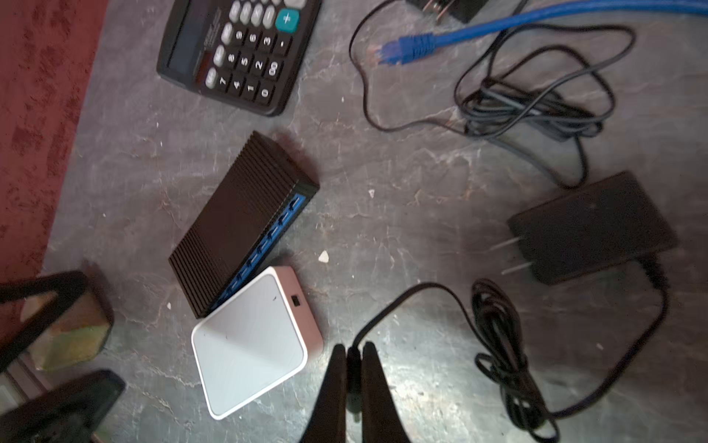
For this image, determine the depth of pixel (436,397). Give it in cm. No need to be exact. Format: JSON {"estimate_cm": 15}
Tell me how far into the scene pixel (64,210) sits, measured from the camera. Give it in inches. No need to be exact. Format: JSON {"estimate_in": 16}
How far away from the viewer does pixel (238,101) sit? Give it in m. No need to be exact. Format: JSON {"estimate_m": 0.23}
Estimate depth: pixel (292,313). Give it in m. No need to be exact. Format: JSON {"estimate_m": 0.17}
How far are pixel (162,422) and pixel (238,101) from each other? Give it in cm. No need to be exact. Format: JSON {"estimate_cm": 30}
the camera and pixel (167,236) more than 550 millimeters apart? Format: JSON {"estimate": false}
